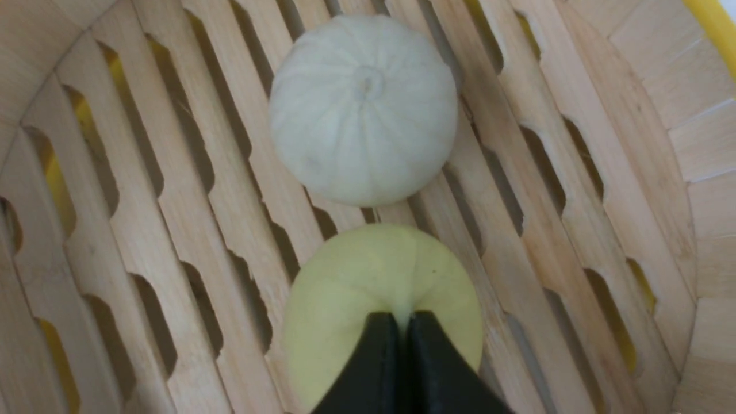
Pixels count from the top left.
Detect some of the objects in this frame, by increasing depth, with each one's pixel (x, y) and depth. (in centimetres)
- yellow green bun: [400, 271]; 12.3 cm
- wooden steamer basket: [154, 238]; 16.7 cm

